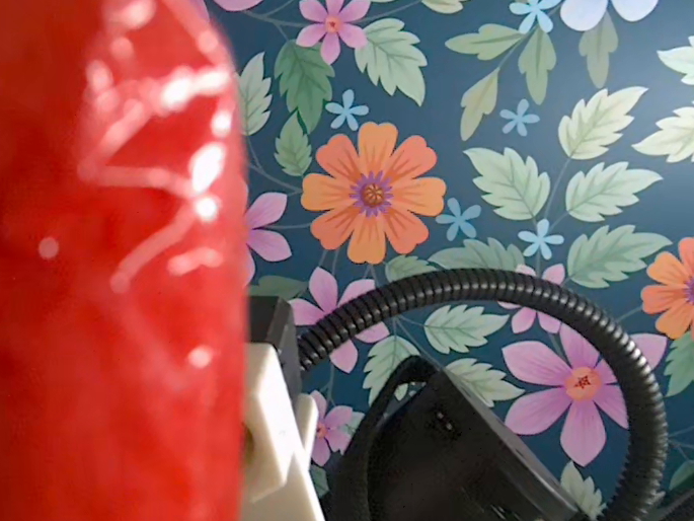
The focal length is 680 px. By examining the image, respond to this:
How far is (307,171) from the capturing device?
2.157ft

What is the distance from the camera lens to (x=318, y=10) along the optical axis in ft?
2.054

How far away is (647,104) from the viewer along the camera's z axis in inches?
27.47

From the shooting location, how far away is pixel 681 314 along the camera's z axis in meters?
0.749

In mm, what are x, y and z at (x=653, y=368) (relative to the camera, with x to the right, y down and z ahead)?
(245, 86, 756)

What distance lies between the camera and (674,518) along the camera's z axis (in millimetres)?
780

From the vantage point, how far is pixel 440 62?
25.87 inches

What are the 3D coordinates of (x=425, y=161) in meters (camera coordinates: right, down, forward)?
(0.059, -0.083, 0.675)

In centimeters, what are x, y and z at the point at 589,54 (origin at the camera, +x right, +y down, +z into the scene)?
(18.3, -16.3, 67.9)

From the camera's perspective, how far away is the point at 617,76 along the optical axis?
2.256 ft

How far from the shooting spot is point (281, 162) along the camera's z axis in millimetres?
651

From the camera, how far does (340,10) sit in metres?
0.630
